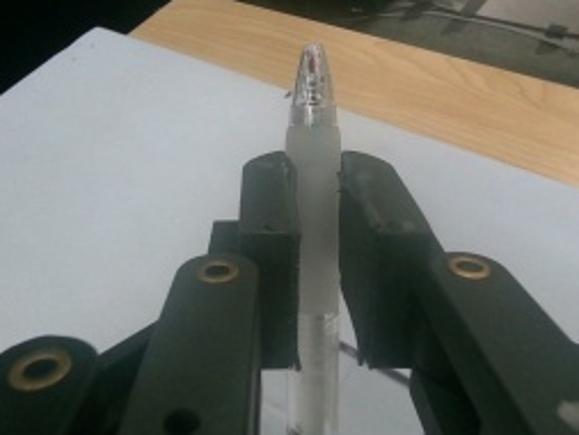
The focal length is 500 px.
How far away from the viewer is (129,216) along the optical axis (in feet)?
0.924

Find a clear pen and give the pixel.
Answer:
(314, 131)

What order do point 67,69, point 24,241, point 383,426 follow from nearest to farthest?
point 383,426, point 24,241, point 67,69

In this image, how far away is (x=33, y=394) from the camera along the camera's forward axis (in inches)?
2.16

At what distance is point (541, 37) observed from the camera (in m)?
1.379

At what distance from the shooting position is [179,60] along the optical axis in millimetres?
364

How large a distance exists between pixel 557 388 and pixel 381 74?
1.082ft

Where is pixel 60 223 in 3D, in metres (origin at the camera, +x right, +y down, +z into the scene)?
(-0.133, 0.003, 0.285)

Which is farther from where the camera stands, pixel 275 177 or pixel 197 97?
pixel 197 97

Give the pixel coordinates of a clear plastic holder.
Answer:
(374, 433)

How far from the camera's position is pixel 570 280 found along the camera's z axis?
22.5 centimetres

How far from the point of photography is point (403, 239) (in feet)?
0.262

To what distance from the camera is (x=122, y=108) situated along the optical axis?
340mm

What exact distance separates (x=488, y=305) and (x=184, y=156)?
0.260 metres

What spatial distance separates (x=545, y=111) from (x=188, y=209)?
0.758 ft

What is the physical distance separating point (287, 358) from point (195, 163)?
0.756 feet

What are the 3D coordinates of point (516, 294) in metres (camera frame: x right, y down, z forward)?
(0.031, 0.010, 0.069)

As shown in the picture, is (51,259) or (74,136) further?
(74,136)

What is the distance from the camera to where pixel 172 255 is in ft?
0.859
